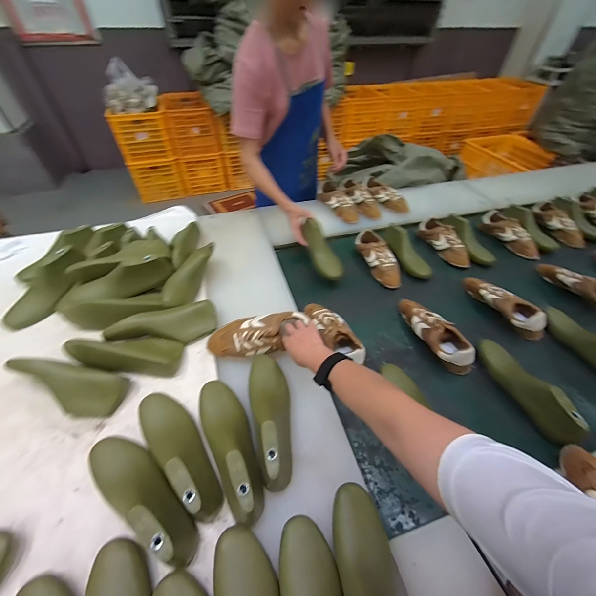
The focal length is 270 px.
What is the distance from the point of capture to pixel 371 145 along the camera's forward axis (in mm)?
1496

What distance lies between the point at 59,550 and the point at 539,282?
54.53 inches

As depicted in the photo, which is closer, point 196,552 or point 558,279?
point 196,552

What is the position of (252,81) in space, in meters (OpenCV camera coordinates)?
(-0.135, -0.649, 0.818)

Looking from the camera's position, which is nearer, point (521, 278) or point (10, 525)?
point (10, 525)

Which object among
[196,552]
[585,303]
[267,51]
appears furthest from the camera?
[585,303]

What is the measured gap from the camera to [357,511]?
43.4 centimetres

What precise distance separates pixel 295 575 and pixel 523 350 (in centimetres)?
79.0

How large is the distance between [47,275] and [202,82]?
2.124m

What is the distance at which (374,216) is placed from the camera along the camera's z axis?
1.084 m

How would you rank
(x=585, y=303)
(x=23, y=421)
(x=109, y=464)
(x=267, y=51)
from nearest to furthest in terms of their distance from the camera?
(x=109, y=464)
(x=23, y=421)
(x=267, y=51)
(x=585, y=303)

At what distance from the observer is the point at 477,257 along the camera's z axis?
971 millimetres

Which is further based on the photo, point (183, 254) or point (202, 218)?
point (202, 218)

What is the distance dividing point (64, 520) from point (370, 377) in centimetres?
56.0

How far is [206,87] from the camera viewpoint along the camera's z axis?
2177 millimetres

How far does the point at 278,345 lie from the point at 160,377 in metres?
0.278

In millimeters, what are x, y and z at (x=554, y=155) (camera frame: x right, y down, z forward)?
(1903, -1061, 2028)

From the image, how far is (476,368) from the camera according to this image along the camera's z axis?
2.261 feet

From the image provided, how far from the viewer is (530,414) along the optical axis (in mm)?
613

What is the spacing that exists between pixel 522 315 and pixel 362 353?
52.6cm

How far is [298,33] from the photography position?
2.675 ft

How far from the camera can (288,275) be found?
952 mm

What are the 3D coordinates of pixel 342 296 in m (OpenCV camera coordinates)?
(0.143, -0.004, 0.886)
